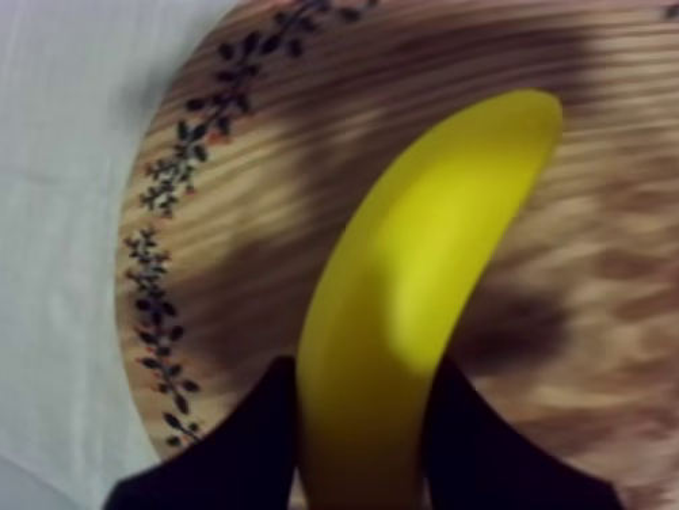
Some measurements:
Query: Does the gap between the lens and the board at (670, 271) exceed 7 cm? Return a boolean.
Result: True
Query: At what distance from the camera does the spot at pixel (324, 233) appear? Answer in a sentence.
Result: The spot at pixel (324, 233) sits about 18.9 cm away.
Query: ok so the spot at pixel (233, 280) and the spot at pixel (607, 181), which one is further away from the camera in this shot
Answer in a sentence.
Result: The spot at pixel (233, 280) is the more distant one.
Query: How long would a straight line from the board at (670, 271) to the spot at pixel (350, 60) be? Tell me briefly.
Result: 14.1 cm or so.
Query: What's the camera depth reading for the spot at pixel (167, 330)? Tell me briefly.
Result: Roughly 20.3 cm from the viewpoint.
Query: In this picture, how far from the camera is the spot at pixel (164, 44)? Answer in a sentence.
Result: It's roughly 19.2 cm from the lens.
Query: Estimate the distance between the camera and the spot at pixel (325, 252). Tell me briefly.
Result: About 19.0 cm.
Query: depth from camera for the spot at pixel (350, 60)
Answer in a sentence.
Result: The camera is 17.6 cm from the spot at pixel (350, 60).
